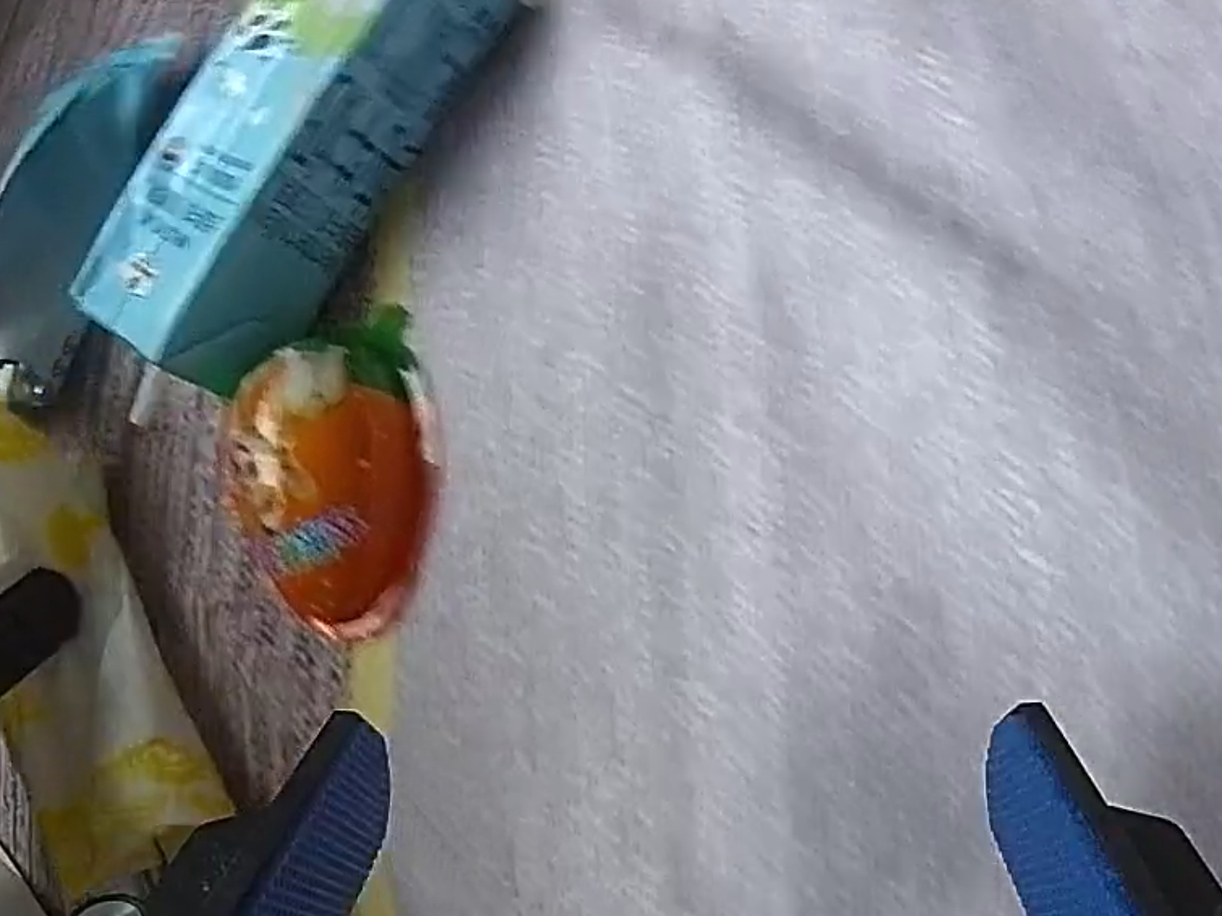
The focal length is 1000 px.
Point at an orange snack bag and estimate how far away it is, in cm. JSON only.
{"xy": [332, 431], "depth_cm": 19.1}
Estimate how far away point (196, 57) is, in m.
0.273
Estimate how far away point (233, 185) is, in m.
0.195
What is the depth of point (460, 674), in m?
0.188
